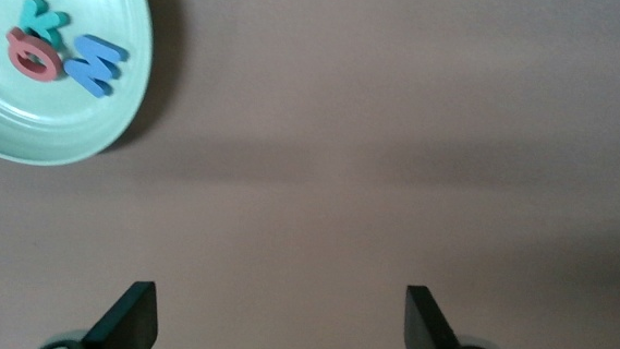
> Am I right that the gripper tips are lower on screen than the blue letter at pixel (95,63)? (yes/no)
Yes.
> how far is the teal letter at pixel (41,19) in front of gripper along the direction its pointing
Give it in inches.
In the pointing direction, the distance still to close between the jaws and the teal letter at pixel (41,19) is 4.8 in.
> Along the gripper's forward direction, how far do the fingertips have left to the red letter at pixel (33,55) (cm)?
Along the tool axis, the red letter at pixel (33,55) sits beyond the tool tip by 12.7 cm.
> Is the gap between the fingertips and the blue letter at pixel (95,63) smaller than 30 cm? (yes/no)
yes
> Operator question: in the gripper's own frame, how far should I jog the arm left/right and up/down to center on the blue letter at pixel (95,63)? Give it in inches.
Aligning the claw with the blue letter at pixel (95,63) in the end effector's frame takes 5.2 in left and 4.2 in up.
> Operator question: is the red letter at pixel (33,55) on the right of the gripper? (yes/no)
no
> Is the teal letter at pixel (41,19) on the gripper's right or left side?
From the hand's current position, the teal letter at pixel (41,19) is to the left.
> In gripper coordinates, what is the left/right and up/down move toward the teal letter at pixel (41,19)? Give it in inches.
To line the gripper up with the teal letter at pixel (41,19) in its own frame, it should move 6.5 in left and 5.3 in up.
